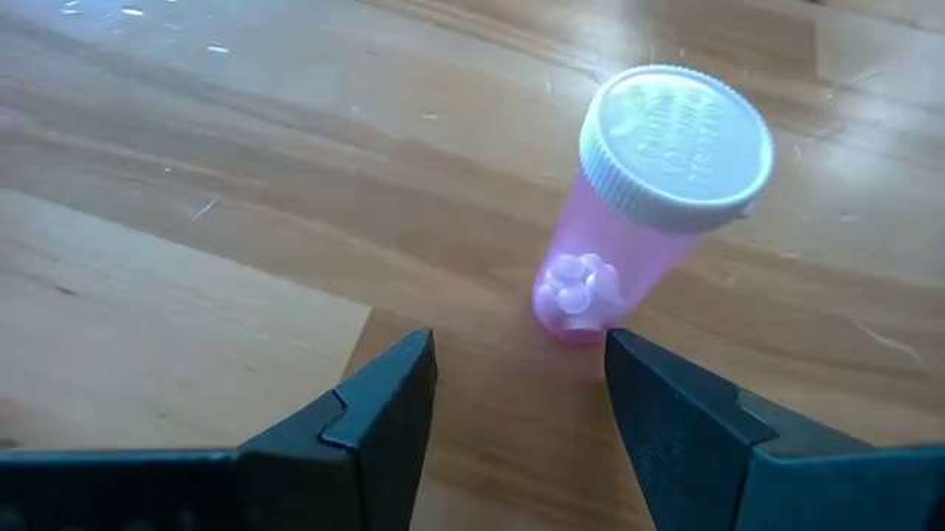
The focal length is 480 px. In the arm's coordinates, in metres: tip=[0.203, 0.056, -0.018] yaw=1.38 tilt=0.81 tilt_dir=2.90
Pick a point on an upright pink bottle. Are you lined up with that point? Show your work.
Upright pink bottle: pixel (594, 289)
Where the gripper would land if lowered vertically: (526, 351)
Offset right in the image ≈ 0.010 m
Offset up in the image ≈ 0.006 m
Image right, in the arm's axes = (cos(yaw), sin(yaw)) = (cos(1.38), sin(1.38)) = (0.190, 0.982)
Image up, in the arm's axes = (-sin(yaw), cos(yaw)) = (-0.982, 0.190)
Move = offset right × image right + offset up × image up = 0.010 × (0.190, 0.982) + 0.006 × (-0.982, 0.190) = (-0.004, 0.011) m
Goal = tip + move = (0.203, 0.056) + (-0.004, 0.011) = (0.199, 0.067) m
Length of the move = √((-0.004)² + 0.011²) = 0.012 m
Lined up (within 0.02 m)? 0.012 < 0.02, so yes
